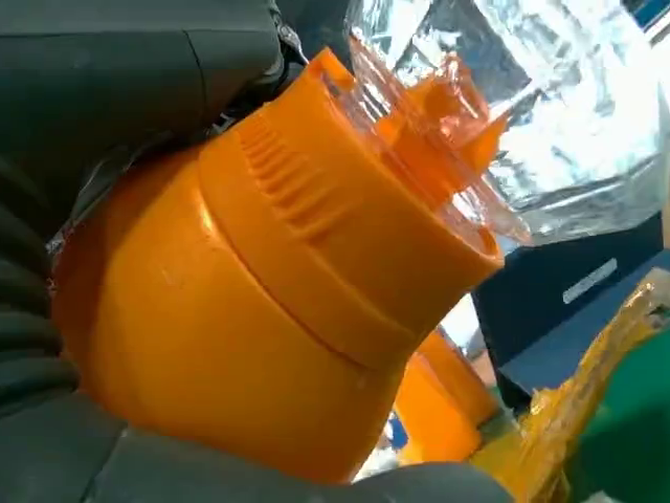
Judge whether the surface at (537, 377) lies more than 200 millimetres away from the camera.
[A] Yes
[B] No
[A] Yes

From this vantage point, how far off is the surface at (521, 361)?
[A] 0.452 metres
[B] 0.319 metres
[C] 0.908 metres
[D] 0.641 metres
[A] 0.452 metres

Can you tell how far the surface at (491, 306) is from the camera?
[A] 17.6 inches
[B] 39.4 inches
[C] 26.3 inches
[A] 17.6 inches

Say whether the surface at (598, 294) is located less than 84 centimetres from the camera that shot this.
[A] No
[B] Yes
[B] Yes

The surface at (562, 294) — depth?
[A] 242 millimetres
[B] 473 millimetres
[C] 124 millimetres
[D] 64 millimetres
[B] 473 millimetres

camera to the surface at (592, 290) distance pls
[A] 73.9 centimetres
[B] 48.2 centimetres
[B] 48.2 centimetres

